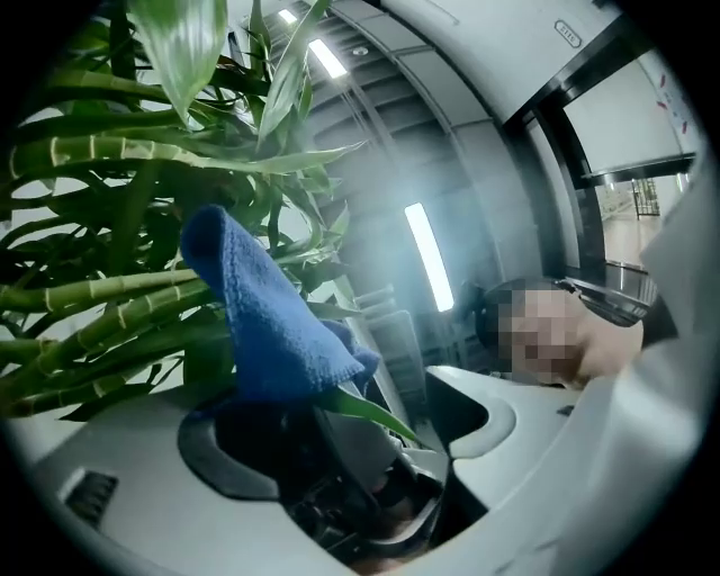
Guess how far the spot at x=466, y=146 is from the lens. No need to be exact.
=> 129 cm
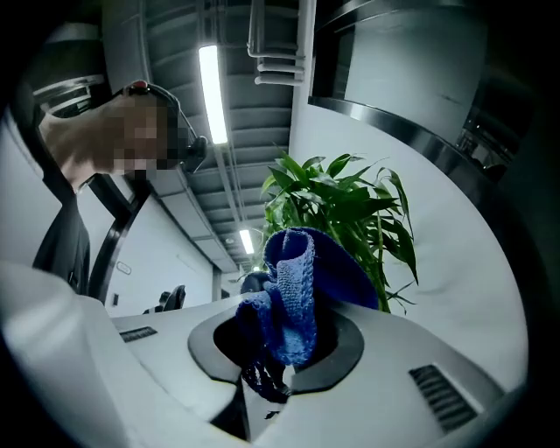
Guess how far the spot at x=210, y=249 is from the lens. No need to be exact.
=> 344 cm
